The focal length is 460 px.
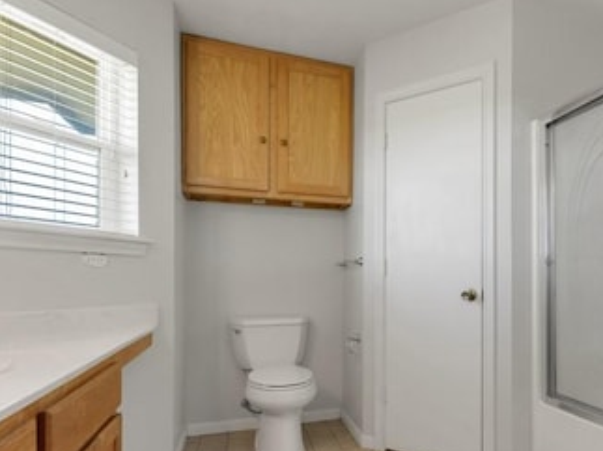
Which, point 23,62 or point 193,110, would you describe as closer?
point 23,62

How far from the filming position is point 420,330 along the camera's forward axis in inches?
94.5

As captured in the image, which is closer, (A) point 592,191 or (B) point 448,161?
(A) point 592,191

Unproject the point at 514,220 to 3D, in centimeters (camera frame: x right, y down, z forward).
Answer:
(105, -3, 210)

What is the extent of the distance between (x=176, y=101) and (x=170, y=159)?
1.22 feet

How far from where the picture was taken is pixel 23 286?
6.31ft

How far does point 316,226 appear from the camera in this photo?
10.7ft

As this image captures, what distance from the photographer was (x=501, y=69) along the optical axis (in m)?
2.21

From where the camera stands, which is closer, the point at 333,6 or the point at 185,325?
the point at 333,6

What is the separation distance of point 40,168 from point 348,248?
1.70 meters

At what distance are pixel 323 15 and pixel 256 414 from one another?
2.37 m

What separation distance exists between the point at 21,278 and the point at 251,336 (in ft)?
4.16

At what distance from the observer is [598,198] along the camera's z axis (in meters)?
1.78

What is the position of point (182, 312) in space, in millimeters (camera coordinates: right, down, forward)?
(-635, 520, 2859)

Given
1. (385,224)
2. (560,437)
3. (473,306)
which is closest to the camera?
(560,437)

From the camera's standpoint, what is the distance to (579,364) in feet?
5.84

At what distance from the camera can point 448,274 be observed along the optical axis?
7.56 feet

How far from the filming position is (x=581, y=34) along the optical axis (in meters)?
2.25

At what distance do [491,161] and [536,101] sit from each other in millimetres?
370

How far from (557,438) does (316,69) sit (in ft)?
8.17

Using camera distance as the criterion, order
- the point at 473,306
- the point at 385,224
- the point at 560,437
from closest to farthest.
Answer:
the point at 560,437 → the point at 473,306 → the point at 385,224

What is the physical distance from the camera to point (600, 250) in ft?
5.70

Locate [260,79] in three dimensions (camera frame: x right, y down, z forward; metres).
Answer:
(-0.18, -0.83, 2.94)
